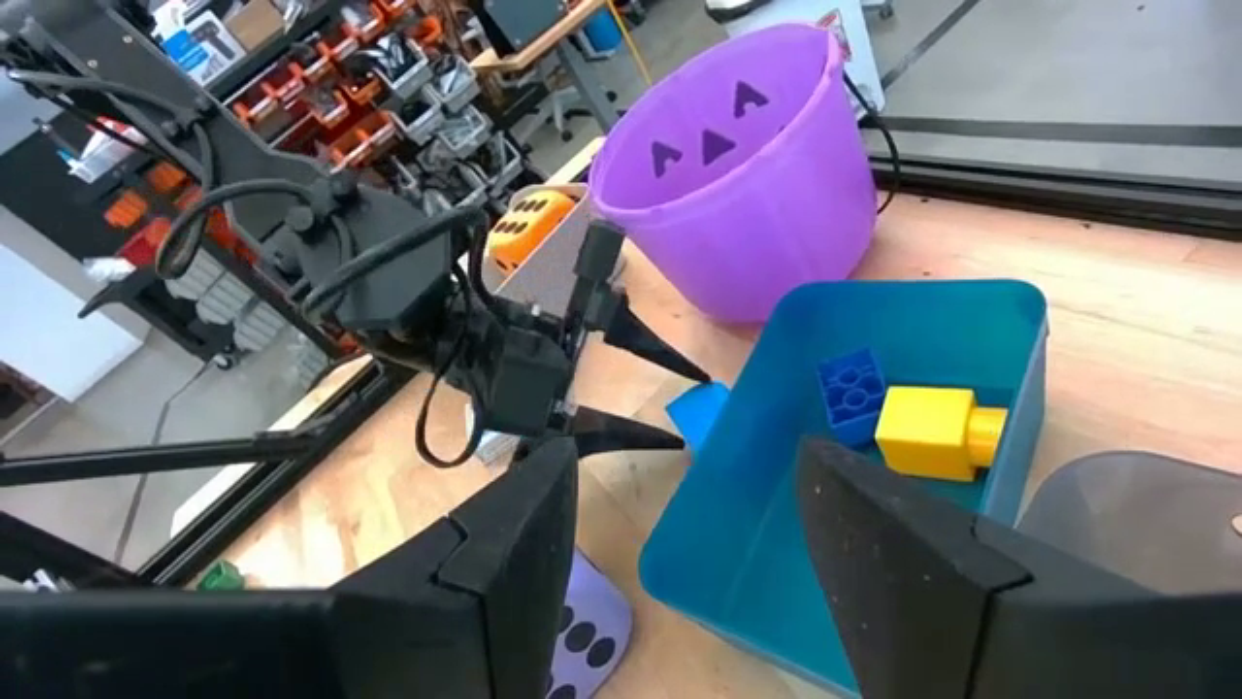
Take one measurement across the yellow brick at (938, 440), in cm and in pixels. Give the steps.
Actual span ~ 4.3 cm
Edge pixels: (934, 479), (944, 386)
Apparent span = sqrt((944 - 934)**2 + (479 - 386)**2) = 94 px
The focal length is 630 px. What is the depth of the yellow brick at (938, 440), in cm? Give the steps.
Depth = focal length * actual span / apparent span = 630 * 4.3 / 94 = 28.8 cm
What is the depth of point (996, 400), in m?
0.30
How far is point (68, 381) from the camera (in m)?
4.31
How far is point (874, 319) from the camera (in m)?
0.32
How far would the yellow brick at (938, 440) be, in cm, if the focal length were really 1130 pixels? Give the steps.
Depth = focal length * actual span / apparent span = 1130 * 4.3 / 94 = 51.7 cm
